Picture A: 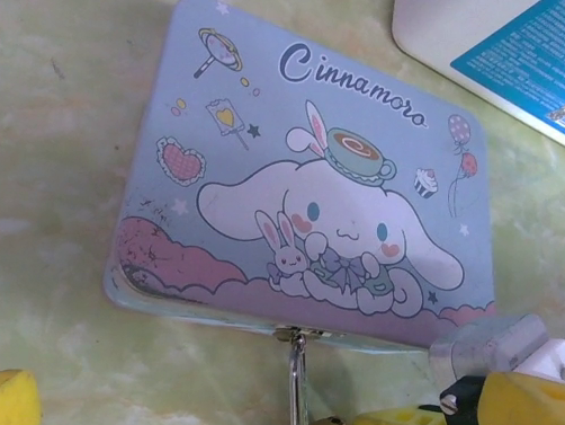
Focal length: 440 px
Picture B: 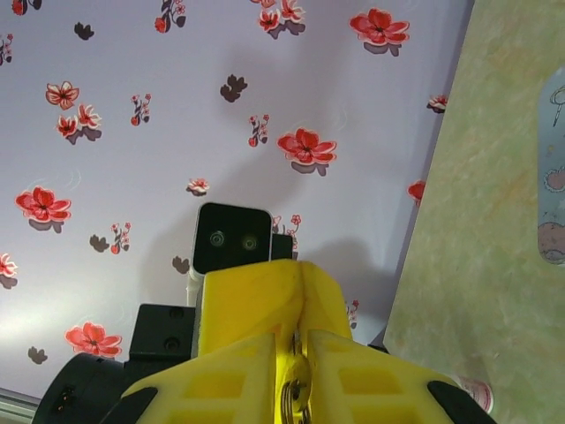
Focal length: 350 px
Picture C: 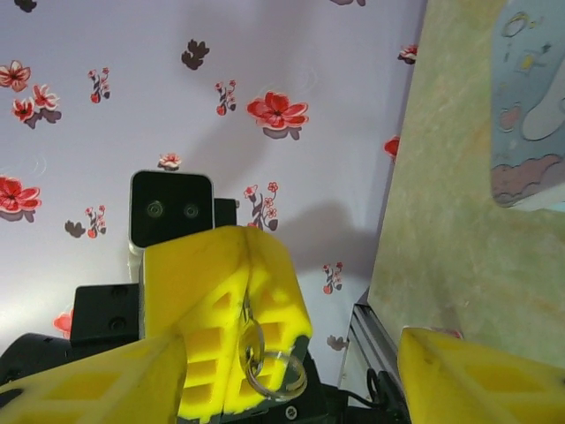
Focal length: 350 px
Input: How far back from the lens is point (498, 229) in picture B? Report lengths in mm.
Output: 362 mm.
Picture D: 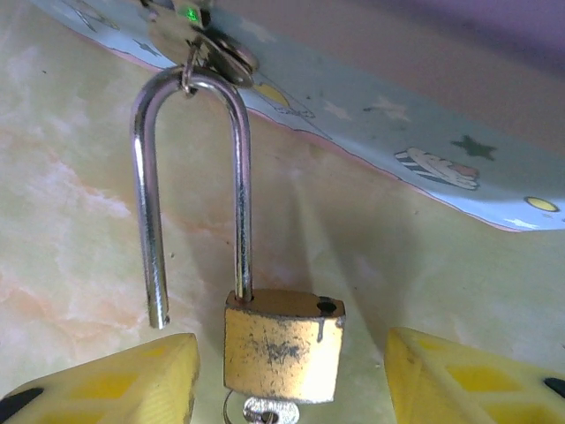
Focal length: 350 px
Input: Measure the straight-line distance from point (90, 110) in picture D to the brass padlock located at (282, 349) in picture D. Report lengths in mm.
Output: I get 101 mm.
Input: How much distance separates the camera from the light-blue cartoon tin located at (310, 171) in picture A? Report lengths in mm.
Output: It's about 186 mm away.
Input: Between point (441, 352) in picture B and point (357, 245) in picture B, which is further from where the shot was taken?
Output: My answer is point (357, 245) in picture B.
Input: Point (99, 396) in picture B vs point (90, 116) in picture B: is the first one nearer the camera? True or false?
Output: true
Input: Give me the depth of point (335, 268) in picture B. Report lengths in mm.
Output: Roughly 690 mm.
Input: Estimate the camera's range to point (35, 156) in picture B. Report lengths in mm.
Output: Roughly 703 mm.
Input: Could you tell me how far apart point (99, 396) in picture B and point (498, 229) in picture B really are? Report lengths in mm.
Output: Just about 381 mm.
